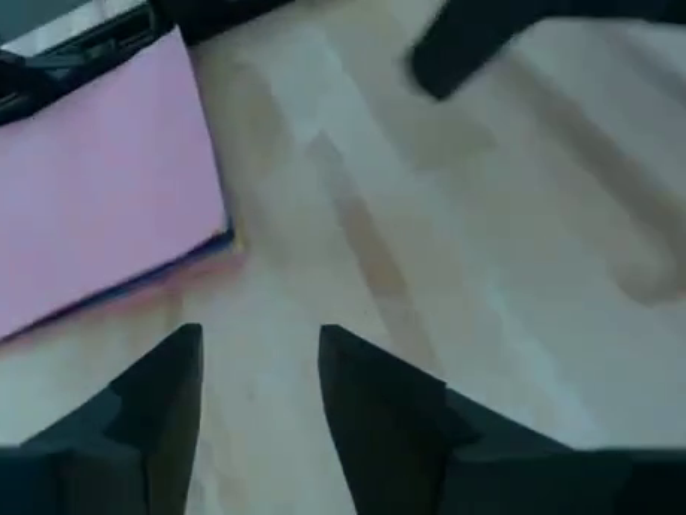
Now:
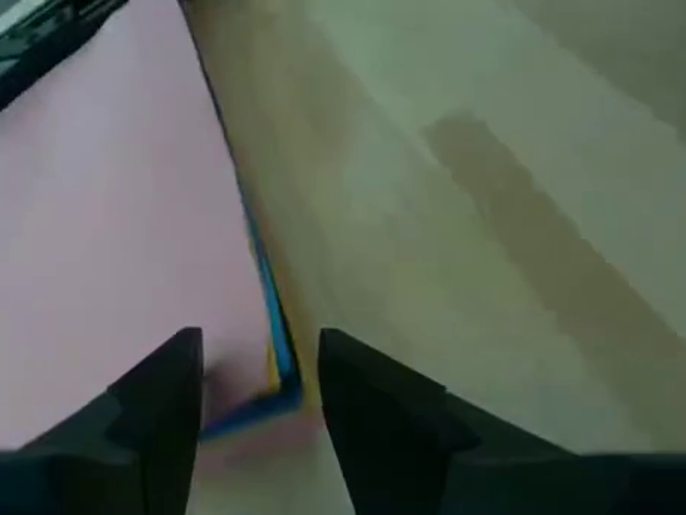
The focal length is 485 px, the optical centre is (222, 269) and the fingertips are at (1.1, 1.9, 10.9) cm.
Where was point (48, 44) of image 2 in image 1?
[96, 62]
